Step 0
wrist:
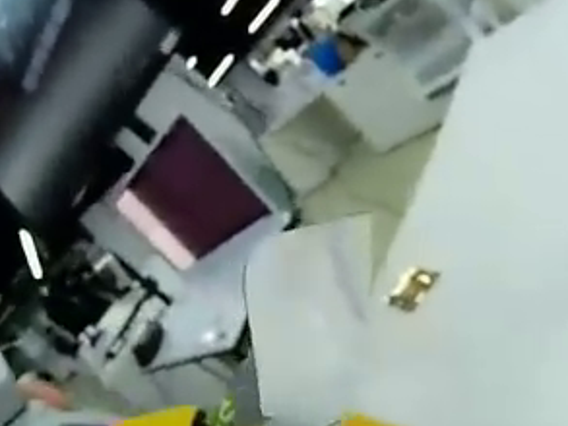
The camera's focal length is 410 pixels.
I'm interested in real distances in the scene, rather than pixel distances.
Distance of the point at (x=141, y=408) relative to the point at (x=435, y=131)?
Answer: The direct distance between the point at (x=435, y=131) and the point at (x=141, y=408) works out to 2424mm.
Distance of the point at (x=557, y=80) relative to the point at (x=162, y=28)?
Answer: The point at (x=557, y=80) lies at a distance from the point at (x=162, y=28) of about 601mm.
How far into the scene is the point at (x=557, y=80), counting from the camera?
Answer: The camera is separated from the point at (x=557, y=80) by 535mm.
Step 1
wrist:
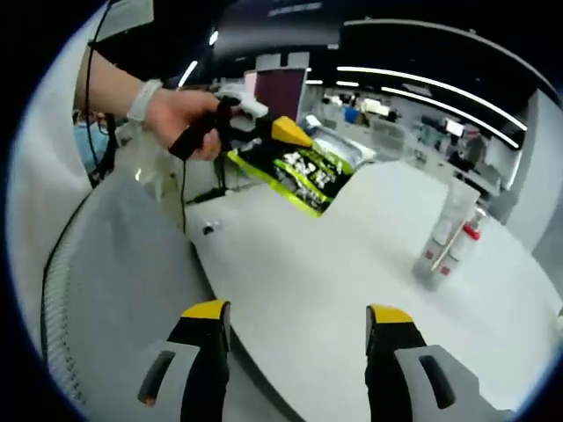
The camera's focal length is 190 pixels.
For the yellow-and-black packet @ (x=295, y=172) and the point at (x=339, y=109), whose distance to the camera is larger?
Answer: Of the yellow-and-black packet @ (x=295, y=172) and the point at (x=339, y=109), the one sitting further away is the point at (x=339, y=109).
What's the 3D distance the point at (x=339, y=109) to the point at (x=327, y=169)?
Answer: Measured point to point, the point at (x=339, y=109) and the point at (x=327, y=169) are 3082mm apart.
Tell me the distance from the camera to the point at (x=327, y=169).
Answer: Measured from the camera, the point at (x=327, y=169) is 191mm away.
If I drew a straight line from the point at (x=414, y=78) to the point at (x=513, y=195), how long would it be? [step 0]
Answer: The Euclidean distance from the point at (x=414, y=78) to the point at (x=513, y=195) measures 1662mm.
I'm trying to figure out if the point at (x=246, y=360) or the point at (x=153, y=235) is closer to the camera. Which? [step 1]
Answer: Comparing the point at (x=246, y=360) with the point at (x=153, y=235), the nearer to the camera is the point at (x=246, y=360).
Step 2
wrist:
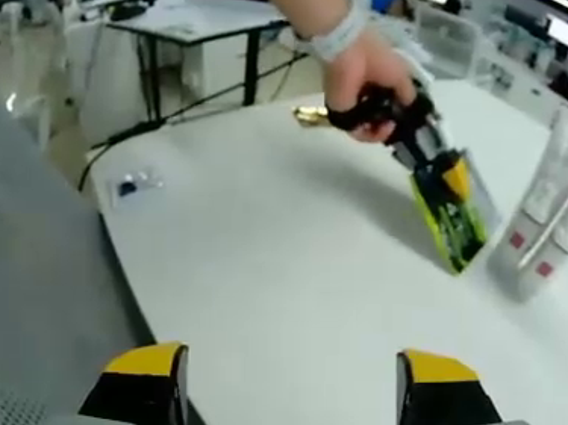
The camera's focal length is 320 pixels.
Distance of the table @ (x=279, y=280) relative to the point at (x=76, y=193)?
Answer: The straight-line distance between the point at (x=76, y=193) and the table @ (x=279, y=280) is 229mm.
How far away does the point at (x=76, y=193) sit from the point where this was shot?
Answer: From the viewpoint of this photo, the point at (x=76, y=193) is 287mm away.
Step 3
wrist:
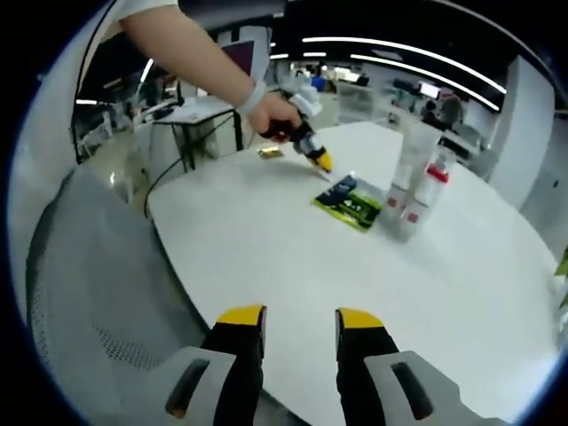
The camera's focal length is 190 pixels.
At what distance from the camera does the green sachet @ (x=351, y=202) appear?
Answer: In camera coordinates, the green sachet @ (x=351, y=202) has a depth of 345mm.
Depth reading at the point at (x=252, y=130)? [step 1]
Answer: The depth of the point at (x=252, y=130) is 194mm.
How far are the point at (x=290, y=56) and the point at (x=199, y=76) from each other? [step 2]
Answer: Straight-line distance, the point at (x=290, y=56) to the point at (x=199, y=76): 1619mm.
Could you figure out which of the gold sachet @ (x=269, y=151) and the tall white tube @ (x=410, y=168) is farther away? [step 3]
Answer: Measured from the camera, the farther of the gold sachet @ (x=269, y=151) and the tall white tube @ (x=410, y=168) is the gold sachet.
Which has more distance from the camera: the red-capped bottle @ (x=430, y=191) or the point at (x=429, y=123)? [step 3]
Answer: From the camera's viewpoint, the farther of the point at (x=429, y=123) and the red-capped bottle @ (x=430, y=191) is the point at (x=429, y=123).
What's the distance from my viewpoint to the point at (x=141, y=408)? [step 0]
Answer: By my estimate, the point at (x=141, y=408) is 1505mm from the camera.
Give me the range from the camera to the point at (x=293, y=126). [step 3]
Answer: From the lens, the point at (x=293, y=126) is about 339mm away.
